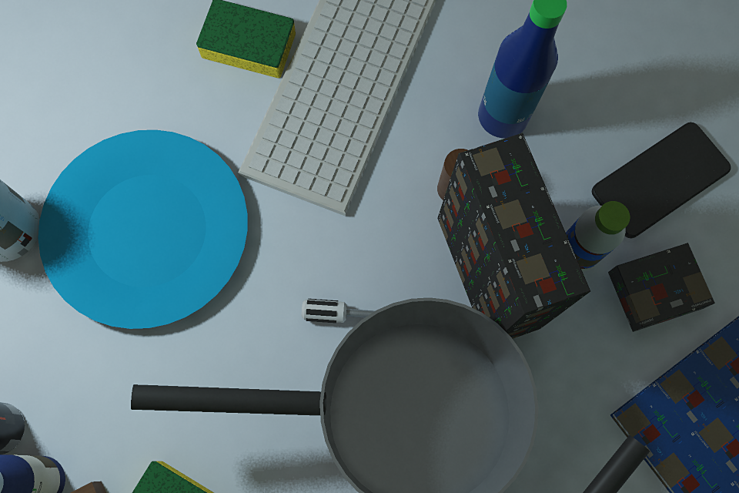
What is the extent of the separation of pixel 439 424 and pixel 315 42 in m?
0.46

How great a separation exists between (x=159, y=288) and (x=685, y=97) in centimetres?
64.7

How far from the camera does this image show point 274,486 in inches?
31.88

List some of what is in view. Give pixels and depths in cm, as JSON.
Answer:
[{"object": "sponge", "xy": [246, 38], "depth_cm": 91.1}, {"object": "box", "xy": [660, 286], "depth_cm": 84.0}]

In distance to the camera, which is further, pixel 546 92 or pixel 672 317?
pixel 546 92

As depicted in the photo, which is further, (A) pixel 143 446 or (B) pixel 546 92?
(B) pixel 546 92

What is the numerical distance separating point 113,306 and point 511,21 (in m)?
0.57

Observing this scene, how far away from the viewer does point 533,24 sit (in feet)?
2.36

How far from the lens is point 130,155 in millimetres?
891

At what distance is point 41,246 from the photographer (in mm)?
853

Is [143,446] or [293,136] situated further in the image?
[293,136]

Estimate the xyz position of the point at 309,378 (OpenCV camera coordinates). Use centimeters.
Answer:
(-6.4, 14.0, 84.0)

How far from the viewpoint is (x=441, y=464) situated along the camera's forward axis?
32.05 inches

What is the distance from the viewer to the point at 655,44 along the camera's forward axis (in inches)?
37.54

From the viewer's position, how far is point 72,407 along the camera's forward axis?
2.715ft

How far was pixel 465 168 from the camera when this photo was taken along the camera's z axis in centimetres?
70.0

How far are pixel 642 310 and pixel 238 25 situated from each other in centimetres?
55.3

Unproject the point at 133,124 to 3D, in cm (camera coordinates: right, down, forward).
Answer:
(-27.3, -14.1, 91.5)
